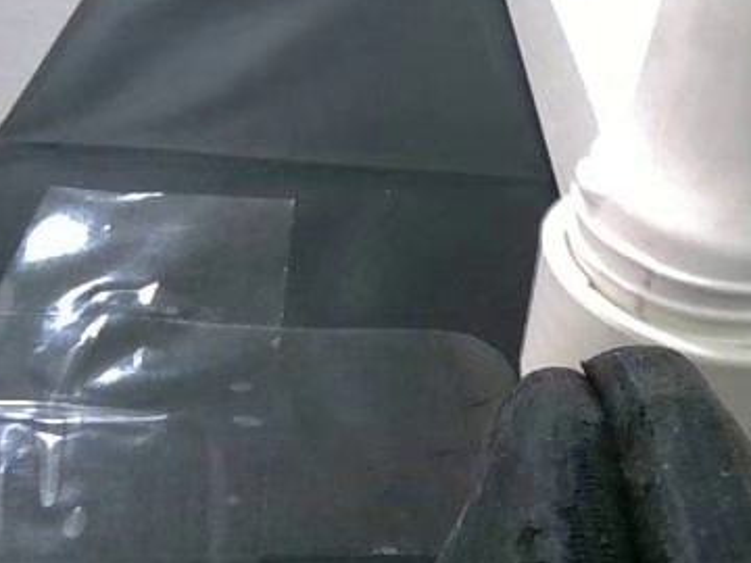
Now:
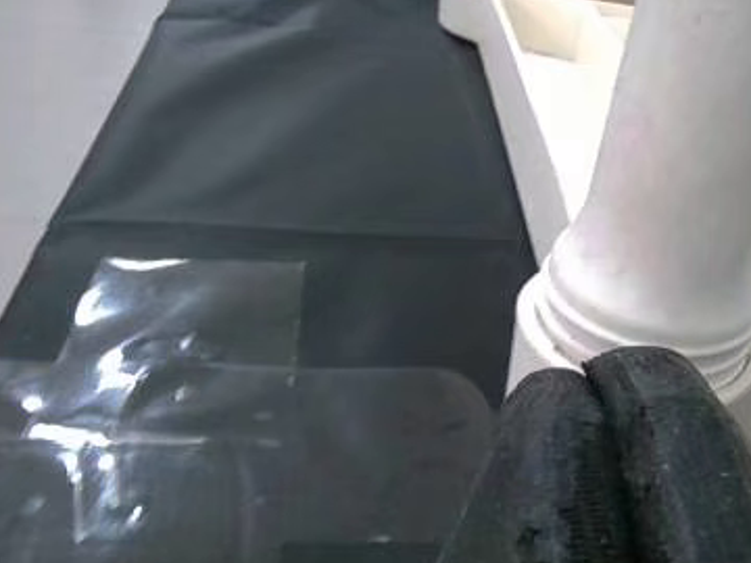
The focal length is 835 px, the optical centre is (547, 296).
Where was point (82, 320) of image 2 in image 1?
[20, 264]
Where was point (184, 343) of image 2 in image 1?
[145, 294]
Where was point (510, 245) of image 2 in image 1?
[532, 181]
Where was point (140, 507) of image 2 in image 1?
[81, 508]
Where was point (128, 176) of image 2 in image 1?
[86, 93]
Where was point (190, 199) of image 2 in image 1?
[160, 122]
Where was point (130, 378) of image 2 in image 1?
[76, 337]
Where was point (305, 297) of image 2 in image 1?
[294, 241]
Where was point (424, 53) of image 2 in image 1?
out of view
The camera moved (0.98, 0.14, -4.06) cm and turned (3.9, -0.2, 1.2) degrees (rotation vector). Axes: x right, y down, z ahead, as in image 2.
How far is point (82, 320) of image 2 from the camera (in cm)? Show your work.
In image 1: (20, 264)
Lens distortion: too large to triangulate
Depth by eye ≈ 22.5 cm
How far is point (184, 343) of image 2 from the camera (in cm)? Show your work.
In image 1: (145, 294)
Lens distortion: small
Without the rotation = (145, 294) rotated by (-3.9, 0.2, -1.2) degrees = (148, 359)
Parallax in x = 148 - 184 = -36 px
Pixels from centre = 148 - 547 = -399 px
Depth = (focal length · move right - pixels from centre · move ahead) / parallax = (835 · 0.98 - (-399) · (-4.06)) / (-36) = (818.3 - 1619.94) / (-36) = -801.64 / (-36) = 22.3 cm
